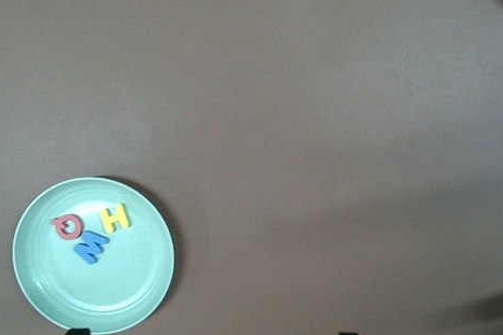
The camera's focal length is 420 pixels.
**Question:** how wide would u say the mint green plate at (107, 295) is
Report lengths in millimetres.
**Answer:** 199 millimetres

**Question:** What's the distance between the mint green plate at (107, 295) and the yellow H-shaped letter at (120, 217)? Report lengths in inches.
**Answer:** 4.2 inches

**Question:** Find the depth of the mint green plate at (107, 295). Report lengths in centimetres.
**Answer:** 54.0 centimetres

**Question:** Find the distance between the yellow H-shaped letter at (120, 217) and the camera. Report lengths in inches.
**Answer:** 20.7 inches

